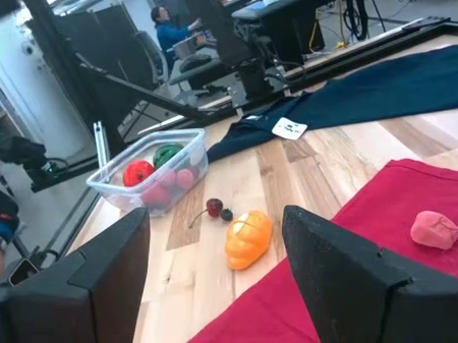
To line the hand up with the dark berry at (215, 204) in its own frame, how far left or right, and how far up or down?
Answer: 26 mm right, 143 mm down
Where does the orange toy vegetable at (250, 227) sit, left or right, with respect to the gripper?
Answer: Right
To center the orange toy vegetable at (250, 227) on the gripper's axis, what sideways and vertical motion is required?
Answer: 53 mm right, 121 mm down
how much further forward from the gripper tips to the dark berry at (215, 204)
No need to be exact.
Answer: 283 mm
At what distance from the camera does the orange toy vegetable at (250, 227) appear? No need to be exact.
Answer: 331 mm
